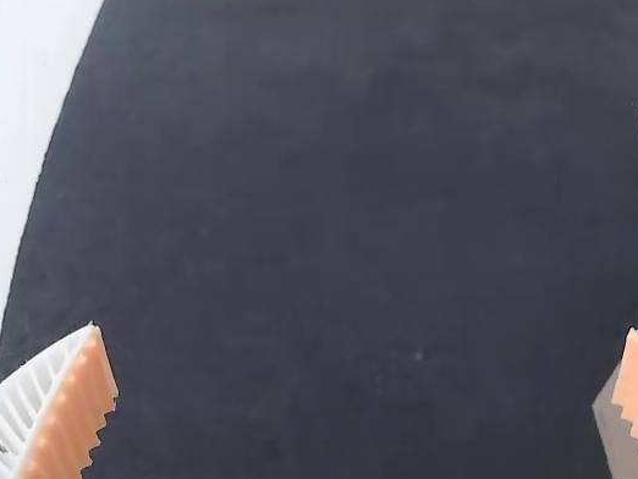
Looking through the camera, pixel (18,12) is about 73.2 cm away.
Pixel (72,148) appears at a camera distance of 54.9 cm.
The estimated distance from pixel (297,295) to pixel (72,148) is 25.4 cm.
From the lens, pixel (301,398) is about 39.8 cm away.
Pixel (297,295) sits 45.1 cm from the camera.
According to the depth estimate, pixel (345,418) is 38.9 cm from the camera.
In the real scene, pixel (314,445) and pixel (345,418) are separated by 2.6 cm, point to point.
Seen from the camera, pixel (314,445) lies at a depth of 37.7 cm.
